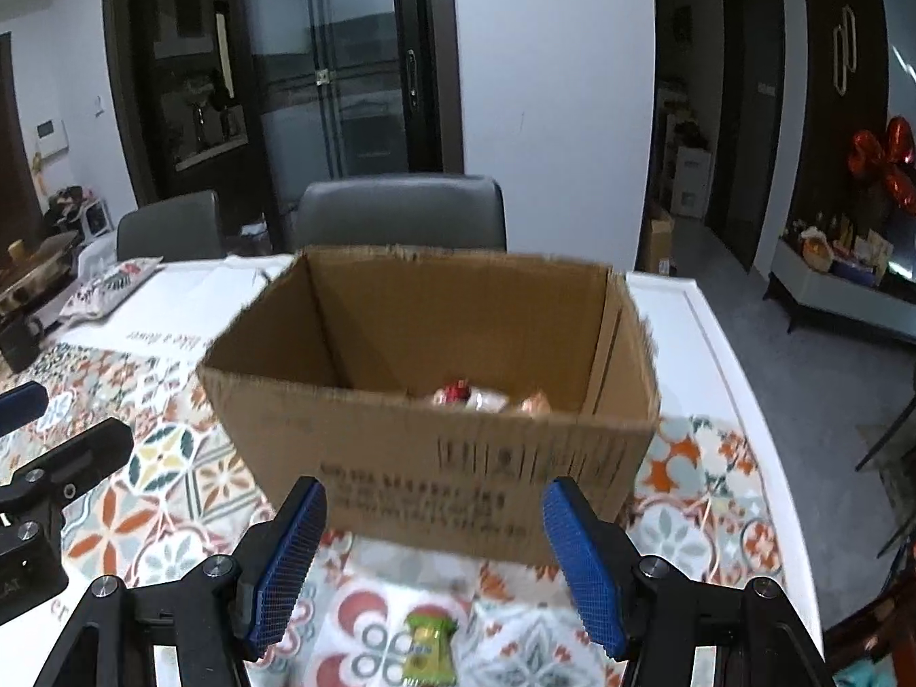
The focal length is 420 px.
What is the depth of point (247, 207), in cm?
233.7
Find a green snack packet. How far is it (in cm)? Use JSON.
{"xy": [427, 667], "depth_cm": 20.2}
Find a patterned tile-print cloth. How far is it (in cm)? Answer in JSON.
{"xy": [536, 685], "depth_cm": 19.3}
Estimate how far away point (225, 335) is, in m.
0.222
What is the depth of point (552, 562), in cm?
24.6
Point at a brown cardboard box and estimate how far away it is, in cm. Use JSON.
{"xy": [340, 351], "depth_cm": 36.1}
